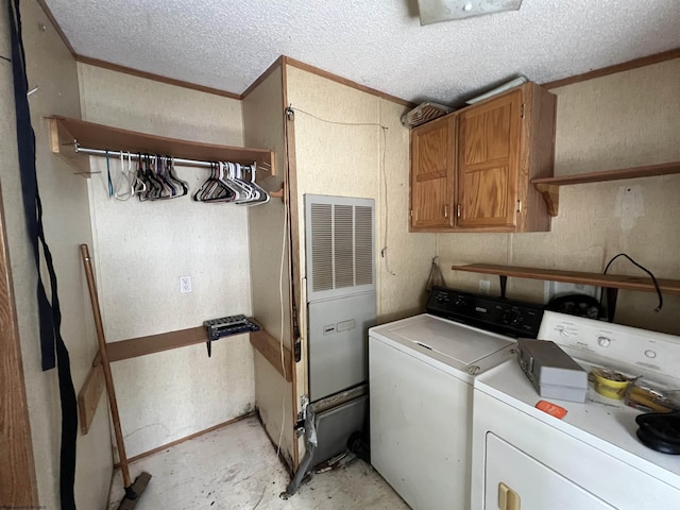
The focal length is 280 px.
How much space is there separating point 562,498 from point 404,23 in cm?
182

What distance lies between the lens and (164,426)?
1951 millimetres

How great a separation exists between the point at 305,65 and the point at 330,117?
293 millimetres

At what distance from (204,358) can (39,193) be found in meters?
1.45

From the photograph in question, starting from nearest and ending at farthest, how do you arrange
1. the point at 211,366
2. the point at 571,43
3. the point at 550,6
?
1. the point at 550,6
2. the point at 571,43
3. the point at 211,366

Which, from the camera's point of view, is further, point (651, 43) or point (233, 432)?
point (233, 432)

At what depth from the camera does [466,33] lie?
4.11ft

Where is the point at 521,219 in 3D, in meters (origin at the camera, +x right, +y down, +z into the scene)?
(0.98, -0.19, 1.52)

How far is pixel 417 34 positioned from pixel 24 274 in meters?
1.71

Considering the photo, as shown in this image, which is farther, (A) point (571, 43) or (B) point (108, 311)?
(B) point (108, 311)

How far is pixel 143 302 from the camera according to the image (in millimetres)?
1836

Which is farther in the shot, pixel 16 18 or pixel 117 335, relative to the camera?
pixel 117 335

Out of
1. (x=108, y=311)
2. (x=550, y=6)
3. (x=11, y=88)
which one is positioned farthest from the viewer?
(x=108, y=311)

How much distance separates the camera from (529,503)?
95 cm

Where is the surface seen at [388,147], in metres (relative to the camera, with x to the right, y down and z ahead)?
(0.34, -0.75, 1.95)

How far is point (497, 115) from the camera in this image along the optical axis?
1.57 m

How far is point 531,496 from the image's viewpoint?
0.94 m

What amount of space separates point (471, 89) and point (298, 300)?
170 centimetres

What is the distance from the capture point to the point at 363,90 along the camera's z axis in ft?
5.90

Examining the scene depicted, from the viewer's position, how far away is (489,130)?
5.29 ft

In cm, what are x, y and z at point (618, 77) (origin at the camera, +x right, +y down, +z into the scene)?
(146, -93, 147)

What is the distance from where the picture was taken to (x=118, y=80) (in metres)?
1.67

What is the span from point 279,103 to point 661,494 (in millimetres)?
2024
